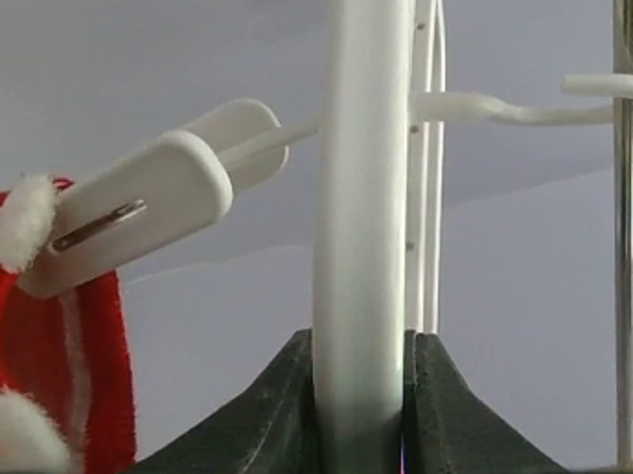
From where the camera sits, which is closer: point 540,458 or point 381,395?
point 540,458

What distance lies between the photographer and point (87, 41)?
1.868ft

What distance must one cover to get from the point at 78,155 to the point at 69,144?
0.076 feet

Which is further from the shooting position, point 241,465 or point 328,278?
point 328,278

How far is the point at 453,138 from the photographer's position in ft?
2.63

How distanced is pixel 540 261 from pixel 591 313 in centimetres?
8.9

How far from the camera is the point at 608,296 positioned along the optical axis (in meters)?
0.83

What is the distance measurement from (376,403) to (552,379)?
76.3cm

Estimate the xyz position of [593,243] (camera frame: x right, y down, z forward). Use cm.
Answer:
(34.1, 0.8, 85.6)

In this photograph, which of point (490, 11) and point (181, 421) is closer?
point (490, 11)

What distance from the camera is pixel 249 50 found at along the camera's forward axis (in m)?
0.60

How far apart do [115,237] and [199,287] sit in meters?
0.84

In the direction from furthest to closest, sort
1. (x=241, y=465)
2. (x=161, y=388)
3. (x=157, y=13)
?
1. (x=161, y=388)
2. (x=157, y=13)
3. (x=241, y=465)

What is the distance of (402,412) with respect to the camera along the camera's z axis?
0.11 meters

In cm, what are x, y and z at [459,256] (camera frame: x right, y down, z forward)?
(18.1, 2.5, 89.8)

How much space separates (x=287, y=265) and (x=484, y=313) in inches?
10.68

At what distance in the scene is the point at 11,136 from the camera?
26.55 inches

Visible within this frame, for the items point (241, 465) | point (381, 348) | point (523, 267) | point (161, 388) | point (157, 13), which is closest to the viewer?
point (241, 465)

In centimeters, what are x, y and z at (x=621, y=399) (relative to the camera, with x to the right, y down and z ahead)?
(19.7, 10.6, 44.5)

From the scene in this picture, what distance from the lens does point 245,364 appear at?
0.94m

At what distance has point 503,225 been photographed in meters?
0.90

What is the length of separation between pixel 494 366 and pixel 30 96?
0.56 metres

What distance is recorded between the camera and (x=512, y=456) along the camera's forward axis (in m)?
0.08
